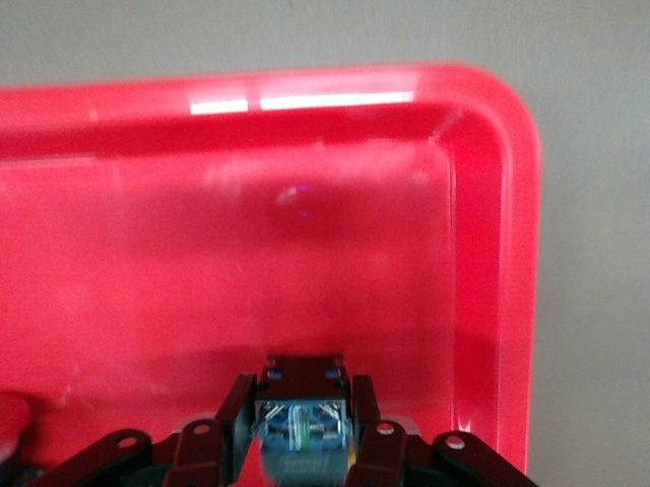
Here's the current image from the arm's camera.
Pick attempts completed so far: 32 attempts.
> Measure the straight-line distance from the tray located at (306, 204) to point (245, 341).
Roughly 3 inches.
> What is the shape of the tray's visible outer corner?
A rounded corner
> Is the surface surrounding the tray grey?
Yes, it is grey.
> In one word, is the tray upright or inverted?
Upright
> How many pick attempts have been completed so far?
32 attempts
